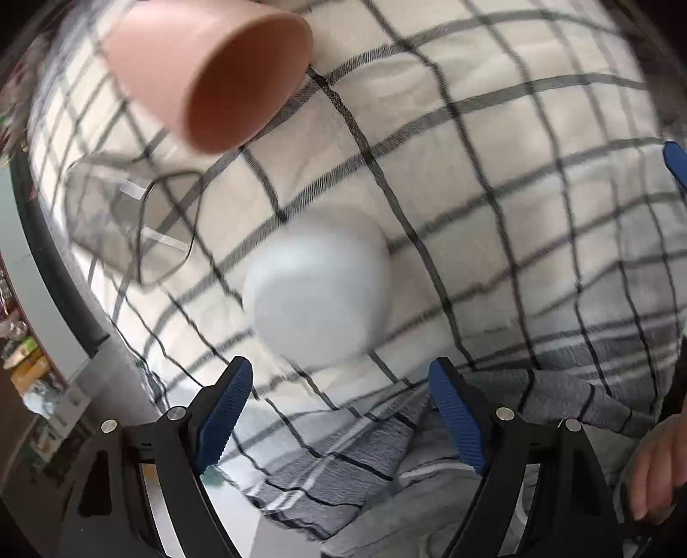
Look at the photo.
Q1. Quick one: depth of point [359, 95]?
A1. Point [359, 95] sits about 115 millimetres away.

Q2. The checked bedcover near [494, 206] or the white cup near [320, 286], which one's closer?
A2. The white cup is nearer.

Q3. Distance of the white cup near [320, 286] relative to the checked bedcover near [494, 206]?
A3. Just about 122 millimetres.

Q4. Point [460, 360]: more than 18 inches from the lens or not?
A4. No.

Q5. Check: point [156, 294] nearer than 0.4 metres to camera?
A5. Yes.

